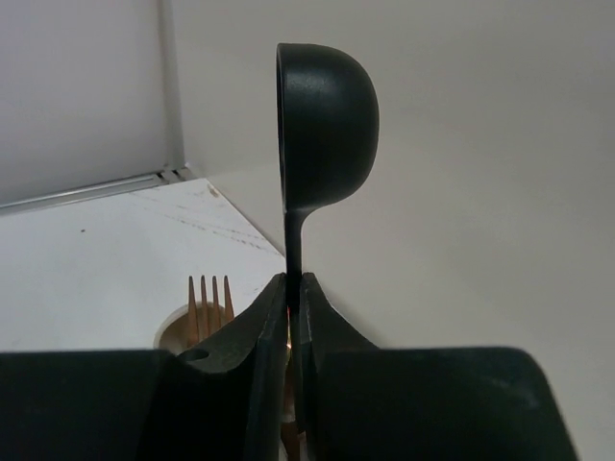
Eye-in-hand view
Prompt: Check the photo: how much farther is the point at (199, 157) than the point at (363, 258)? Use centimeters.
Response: 27.8 centimeters.

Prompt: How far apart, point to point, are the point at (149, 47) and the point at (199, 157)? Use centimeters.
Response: 19.8 centimeters.

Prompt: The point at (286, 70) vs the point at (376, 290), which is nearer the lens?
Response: The point at (286, 70).

